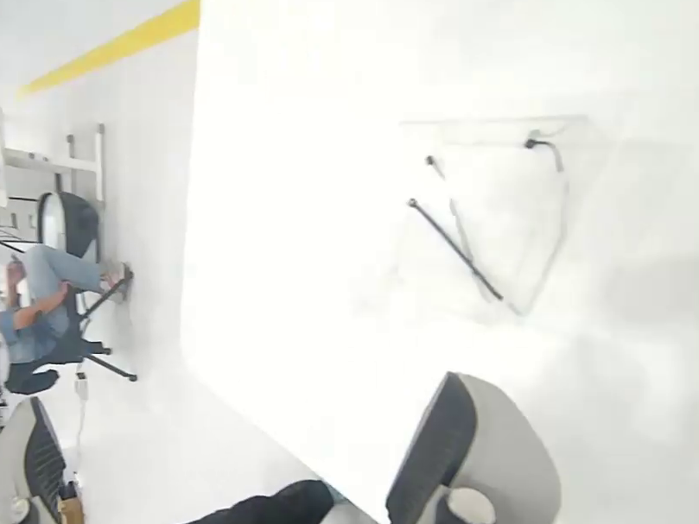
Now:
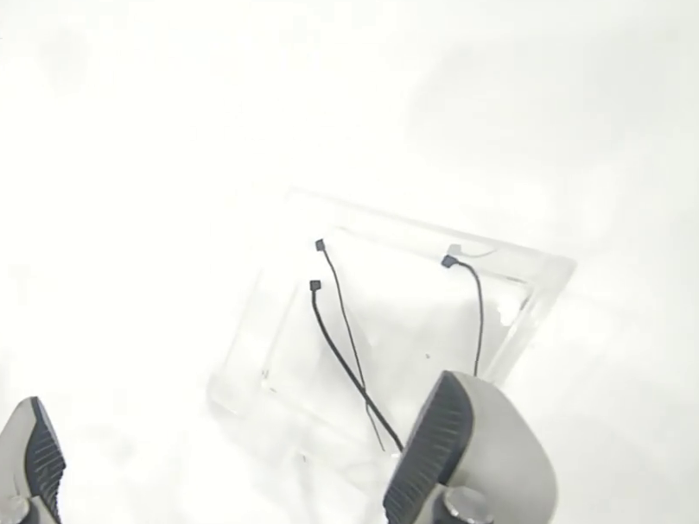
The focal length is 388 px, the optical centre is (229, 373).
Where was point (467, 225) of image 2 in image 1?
[546, 113]
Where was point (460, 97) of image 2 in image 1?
[537, 15]
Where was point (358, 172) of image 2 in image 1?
[458, 94]
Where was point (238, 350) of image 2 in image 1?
[371, 253]
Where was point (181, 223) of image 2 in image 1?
[327, 169]
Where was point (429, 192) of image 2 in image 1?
[515, 94]
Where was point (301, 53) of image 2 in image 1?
[413, 16]
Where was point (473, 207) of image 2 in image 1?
[550, 97]
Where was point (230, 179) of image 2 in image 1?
[362, 126]
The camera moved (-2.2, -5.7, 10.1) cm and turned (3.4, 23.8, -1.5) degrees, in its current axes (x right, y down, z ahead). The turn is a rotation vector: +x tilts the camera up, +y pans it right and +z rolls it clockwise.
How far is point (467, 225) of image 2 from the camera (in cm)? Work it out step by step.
In image 1: (546, 113)
Lens distortion: small
With the camera's turn undone = (546, 113) rotated by (-3.4, -23.8, 1.5) degrees = (335, 196)
Shift in x = 335 - 467 = -132 px
Pixels from centre = 335 - 229 = 106 px
Depth = (focal length * move right - pixels from centre * move ahead) / shift = (388 * (-2.2) - 106 * 10.1) / (-132) = (-853.6 - 1070.6) / (-132) = -1924.2 / (-132) = 14.6 cm
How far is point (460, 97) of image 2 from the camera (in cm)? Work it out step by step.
In image 1: (537, 15)
Lens distortion: small
With the camera's turn undone = (537, 15) rotated by (-3.4, -23.8, 1.5) degrees = (329, 121)
Shift in x = 329 - 460 = -131 px
Pixels from centre = 329 - 229 = 100 px
Depth = (focal length * move right - pixels from centre * move ahead) / shift = (388 * (-2.2) - 100 * 10.1) / (-131) = (-853.6 - 1010) / (-131) = -1863.6 / (-131) = 14.2 cm
